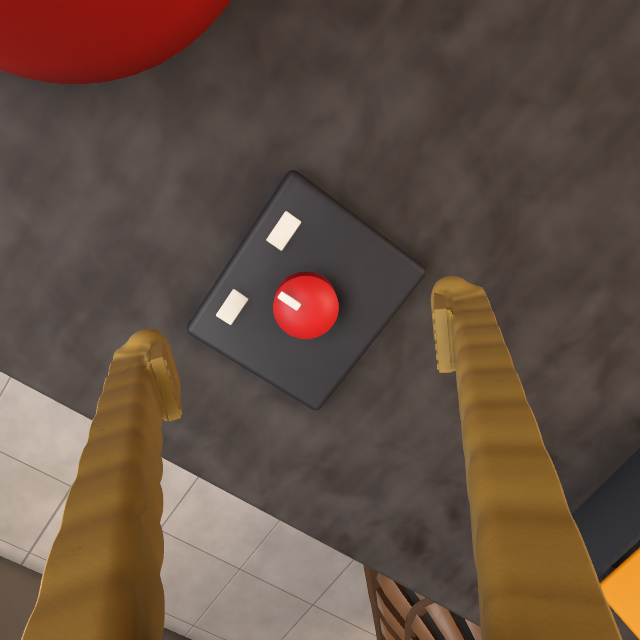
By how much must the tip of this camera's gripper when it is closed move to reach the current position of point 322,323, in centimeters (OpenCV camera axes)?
(1.1, -0.7, 7.1)

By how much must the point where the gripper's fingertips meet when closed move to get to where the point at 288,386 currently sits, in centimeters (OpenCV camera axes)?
(-1.7, 4.5, 11.1)

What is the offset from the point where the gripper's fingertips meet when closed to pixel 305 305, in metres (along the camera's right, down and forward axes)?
(-0.001, -0.019, 0.064)

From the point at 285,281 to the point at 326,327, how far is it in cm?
4.5

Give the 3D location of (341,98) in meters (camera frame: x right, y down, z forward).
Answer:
(0.015, -0.157, 0.297)

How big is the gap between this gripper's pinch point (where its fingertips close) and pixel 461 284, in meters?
0.088

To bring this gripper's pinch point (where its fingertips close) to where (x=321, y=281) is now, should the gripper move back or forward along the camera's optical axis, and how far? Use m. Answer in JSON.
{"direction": "forward", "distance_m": 0.068}

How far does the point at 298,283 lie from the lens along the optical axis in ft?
0.977

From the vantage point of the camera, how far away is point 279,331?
0.330 metres

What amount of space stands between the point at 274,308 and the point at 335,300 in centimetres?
4.5

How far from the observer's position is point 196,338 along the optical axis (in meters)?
0.331

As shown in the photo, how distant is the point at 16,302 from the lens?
1.079ft

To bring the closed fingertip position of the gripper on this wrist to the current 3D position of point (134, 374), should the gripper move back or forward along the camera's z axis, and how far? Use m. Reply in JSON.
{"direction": "back", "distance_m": 0.053}

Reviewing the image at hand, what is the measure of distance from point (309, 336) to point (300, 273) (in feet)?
0.154

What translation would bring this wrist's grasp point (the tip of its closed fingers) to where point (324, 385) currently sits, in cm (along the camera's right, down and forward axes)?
(1.3, 4.5, 11.2)

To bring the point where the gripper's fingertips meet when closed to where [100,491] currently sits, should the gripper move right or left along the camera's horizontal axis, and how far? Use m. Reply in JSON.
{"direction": "left", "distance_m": 0.046}

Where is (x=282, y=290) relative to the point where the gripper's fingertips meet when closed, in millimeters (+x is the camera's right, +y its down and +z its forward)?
(-18, -30, 67)

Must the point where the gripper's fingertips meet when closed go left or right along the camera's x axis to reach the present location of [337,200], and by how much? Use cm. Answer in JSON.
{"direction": "right", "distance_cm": 2.2}

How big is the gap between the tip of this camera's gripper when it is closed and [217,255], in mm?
130

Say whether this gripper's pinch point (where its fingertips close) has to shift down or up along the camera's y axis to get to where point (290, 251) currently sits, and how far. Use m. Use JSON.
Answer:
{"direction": "up", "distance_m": 0.060}
